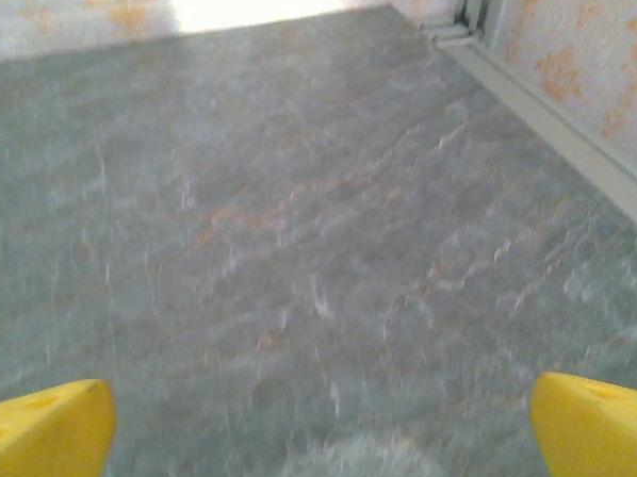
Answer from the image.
The range from the camera to point (428, 317) is 17.9 cm.
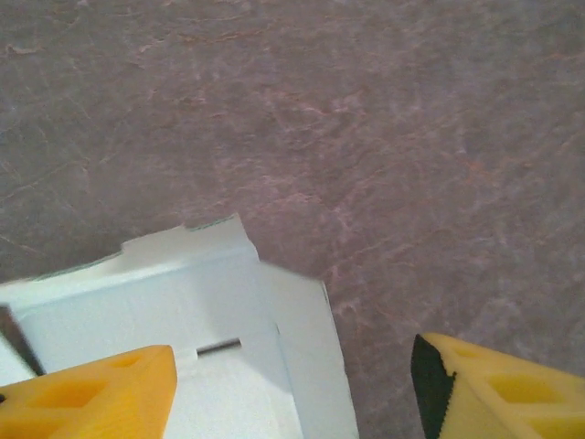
The range from the camera to point (130, 62) is 21.4 cm.
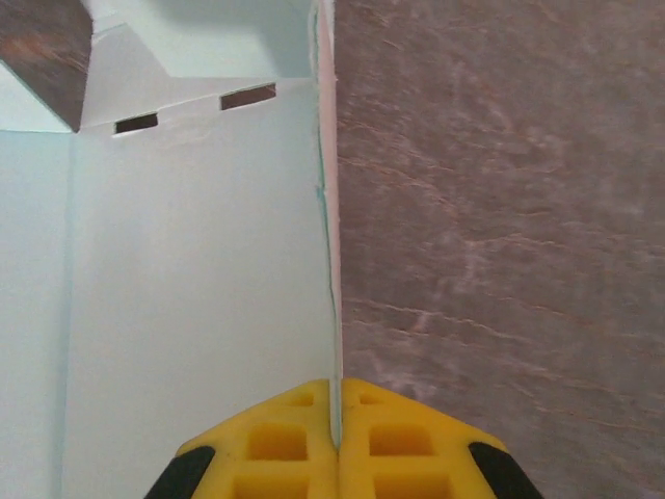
The range from the camera to point (122, 221) is 14.6 cm.
